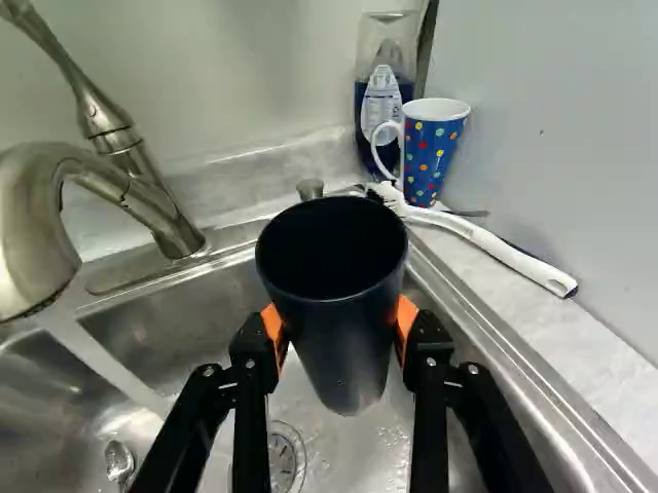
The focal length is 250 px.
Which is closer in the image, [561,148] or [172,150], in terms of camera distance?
[561,148]

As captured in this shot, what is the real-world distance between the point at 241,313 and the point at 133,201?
21.7 centimetres

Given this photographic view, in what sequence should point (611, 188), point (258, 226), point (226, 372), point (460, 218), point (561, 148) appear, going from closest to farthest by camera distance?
point (226, 372) → point (611, 188) → point (561, 148) → point (460, 218) → point (258, 226)

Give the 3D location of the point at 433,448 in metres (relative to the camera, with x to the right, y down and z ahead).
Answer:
(0.033, 0.068, 0.087)

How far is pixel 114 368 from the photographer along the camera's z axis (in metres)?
0.148

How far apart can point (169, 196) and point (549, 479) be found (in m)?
0.457

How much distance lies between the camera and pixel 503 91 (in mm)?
280

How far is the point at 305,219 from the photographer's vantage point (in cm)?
15.2

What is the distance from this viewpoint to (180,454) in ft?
0.281

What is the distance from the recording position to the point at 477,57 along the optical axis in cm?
29.4

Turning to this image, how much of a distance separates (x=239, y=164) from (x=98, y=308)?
26.6 cm

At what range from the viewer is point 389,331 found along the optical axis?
126mm

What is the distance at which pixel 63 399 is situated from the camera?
306 mm

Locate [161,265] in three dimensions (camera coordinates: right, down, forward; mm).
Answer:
(-240, 10, 328)

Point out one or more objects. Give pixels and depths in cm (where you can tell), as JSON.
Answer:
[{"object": "white brush", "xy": [494, 241], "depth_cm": 31.5}, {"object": "sink", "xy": [206, 319], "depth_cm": 36.7}, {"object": "cup", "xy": [345, 329]}, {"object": "faucet", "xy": [114, 184], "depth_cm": 20.2}, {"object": "soap bottle", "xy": [380, 114], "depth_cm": 36.6}, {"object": "spotted blue mug", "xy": [430, 155], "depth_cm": 33.2}]

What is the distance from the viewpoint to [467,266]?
317 mm

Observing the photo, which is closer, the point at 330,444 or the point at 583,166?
the point at 583,166

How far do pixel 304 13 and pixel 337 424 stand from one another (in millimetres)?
583
